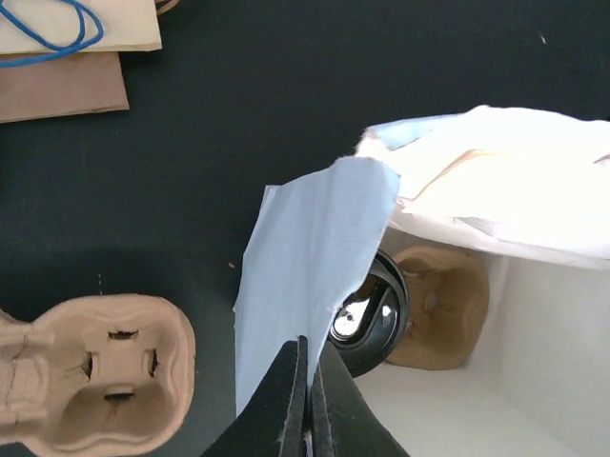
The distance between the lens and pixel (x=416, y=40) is 419 mm.
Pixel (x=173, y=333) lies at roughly 265 mm from the camera.
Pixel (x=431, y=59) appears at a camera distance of 421 mm.
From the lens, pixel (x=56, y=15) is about 295 mm away.
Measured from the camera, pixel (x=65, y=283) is 297 mm away.
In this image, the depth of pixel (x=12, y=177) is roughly 297 mm.
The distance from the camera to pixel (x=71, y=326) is 257 mm.
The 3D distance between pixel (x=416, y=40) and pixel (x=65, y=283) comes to 427 mm.
